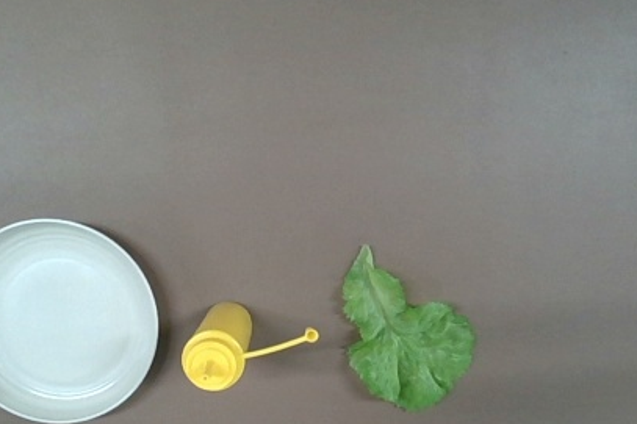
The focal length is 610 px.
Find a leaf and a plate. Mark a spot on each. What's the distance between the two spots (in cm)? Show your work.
Leaf: at (412, 352), depth ≈ 58.8 cm
Plate: at (50, 304), depth ≈ 58.7 cm
Gap in the image plane ≈ 35.4 cm
Depth gap = 58.8 − 58.7 = 0.1 cm
Total distance = √(gap in the image plane² + depth gap²) = √(35.4² + 0.1²) = 35.4 cm
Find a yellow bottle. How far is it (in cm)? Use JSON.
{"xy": [213, 359], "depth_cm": 44.8}
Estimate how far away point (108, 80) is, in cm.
55.8
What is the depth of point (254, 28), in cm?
55.3
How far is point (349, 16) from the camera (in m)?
0.55
